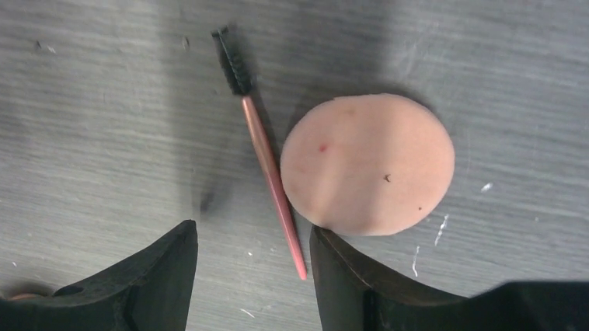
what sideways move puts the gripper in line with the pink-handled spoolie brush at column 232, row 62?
Around 6 millimeters left.
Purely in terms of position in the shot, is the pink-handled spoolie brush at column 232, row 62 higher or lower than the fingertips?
In the shot, the pink-handled spoolie brush at column 232, row 62 appears higher than the fingertips.
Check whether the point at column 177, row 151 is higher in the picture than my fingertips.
Yes.
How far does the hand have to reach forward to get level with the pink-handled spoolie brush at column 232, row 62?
19 millimeters in the pointing direction.
